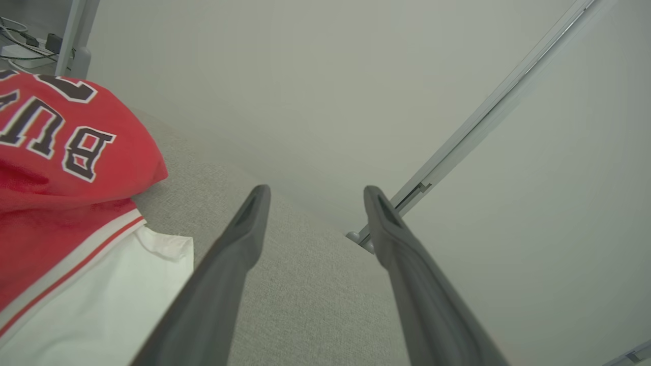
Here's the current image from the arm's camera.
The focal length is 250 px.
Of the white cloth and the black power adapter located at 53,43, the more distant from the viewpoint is the black power adapter.
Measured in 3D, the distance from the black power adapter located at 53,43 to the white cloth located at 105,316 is one hundred thirty centimetres.
